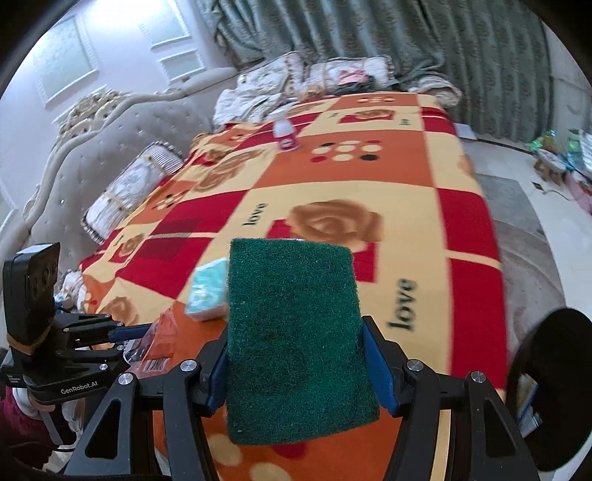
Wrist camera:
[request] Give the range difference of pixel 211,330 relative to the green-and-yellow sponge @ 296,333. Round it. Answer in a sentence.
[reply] From the viewpoint, pixel 211,330 is farther than the green-and-yellow sponge @ 296,333 by approximately 15cm.
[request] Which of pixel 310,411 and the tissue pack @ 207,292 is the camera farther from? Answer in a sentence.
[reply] Looking at pixel 310,411 and the tissue pack @ 207,292, the one further back is the tissue pack @ 207,292.
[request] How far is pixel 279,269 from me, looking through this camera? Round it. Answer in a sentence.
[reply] The picture puts pixel 279,269 at a depth of 11cm.
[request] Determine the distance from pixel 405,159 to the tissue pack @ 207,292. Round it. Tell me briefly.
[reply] Straight-line distance, pixel 405,159 to the tissue pack @ 207,292: 39cm.
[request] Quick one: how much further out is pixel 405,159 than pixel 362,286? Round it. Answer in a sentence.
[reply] Subtracting the depth of pixel 362,286 from that of pixel 405,159 gives 13cm.
